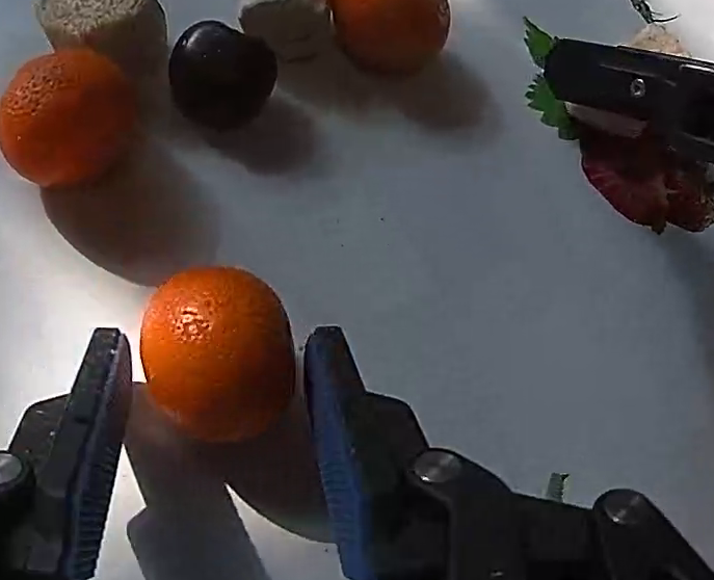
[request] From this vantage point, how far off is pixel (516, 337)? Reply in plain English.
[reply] 15.7 centimetres from the camera.
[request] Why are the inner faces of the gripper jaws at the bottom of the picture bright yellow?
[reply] They are not yellow; they look blue and black.
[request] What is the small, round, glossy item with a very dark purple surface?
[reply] It appears to be a dark, round fruit, such as a grape or a cherry.
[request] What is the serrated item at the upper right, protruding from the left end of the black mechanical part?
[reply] Green leaves
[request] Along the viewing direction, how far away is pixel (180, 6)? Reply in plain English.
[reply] Approximately 17.0 centimetres.
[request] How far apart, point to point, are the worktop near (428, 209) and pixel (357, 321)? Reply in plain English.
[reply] roughly 3.8 centimetres
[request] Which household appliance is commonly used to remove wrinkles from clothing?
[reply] An iron
